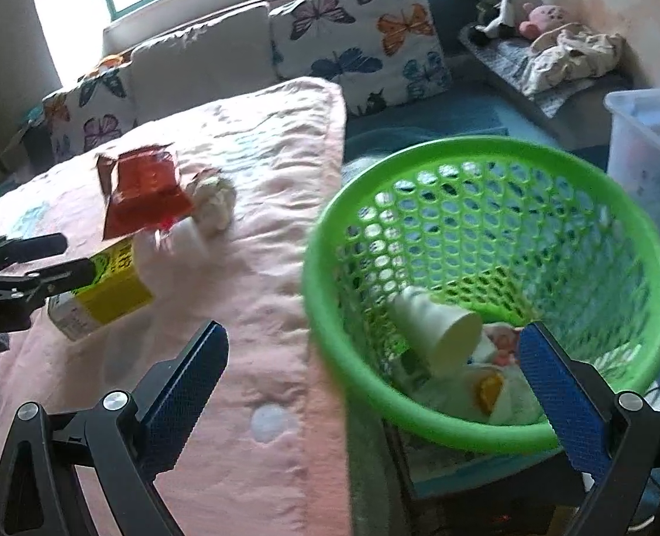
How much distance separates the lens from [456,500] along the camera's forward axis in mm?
356

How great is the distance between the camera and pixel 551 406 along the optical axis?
8.2 centimetres

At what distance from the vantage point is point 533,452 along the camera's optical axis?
0.454 ft

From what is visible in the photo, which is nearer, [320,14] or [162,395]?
[162,395]

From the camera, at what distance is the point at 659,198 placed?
36.0 centimetres

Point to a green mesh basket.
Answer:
(493, 407)

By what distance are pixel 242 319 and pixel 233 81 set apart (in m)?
1.089

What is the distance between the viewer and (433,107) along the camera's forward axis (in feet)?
3.380

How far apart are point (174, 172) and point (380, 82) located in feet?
3.161

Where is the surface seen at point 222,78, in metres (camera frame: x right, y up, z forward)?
(-0.382, 0.624, 1.060)

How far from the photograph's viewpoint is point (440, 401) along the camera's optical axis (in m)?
0.335

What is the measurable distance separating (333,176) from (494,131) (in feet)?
2.257

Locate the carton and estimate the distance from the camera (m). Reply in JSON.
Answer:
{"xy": [104, 293], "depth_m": 0.240}

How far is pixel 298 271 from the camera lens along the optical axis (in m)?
0.252

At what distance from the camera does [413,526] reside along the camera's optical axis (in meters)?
0.359

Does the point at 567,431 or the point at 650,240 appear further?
the point at 650,240

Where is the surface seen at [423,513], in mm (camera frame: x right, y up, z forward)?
(104, -313, 364)

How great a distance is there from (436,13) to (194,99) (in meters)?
0.921

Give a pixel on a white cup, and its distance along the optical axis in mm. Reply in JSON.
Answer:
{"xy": [437, 328], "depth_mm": 316}

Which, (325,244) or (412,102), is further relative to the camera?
(412,102)
